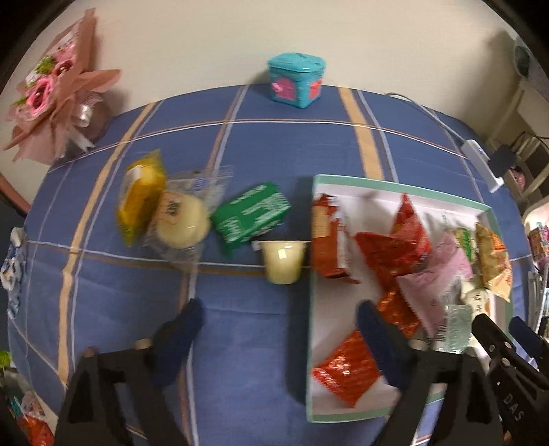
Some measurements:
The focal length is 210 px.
Prompt: Point (179, 244) is how far from the camera? Use mm. Number only.
Response: 185

Prompt: From the camera, how far is point (114, 135)? Use mm. Number only.
Response: 318

Prompt: I'd like the distance from the camera to point (402, 170). Use mm. Number only.
Response: 247

Prompt: the depth at point (189, 375)? Use mm. Number only.
Response: 159

Prompt: i need the depth for point (280, 191)
Use mm. Number only.
Response: 233

Prompt: Camera-to-point (329, 359) range? Use mm. Number only.
Response: 153

Prompt: Find the depth of point (302, 271). Use mm. Number only.
Response: 197

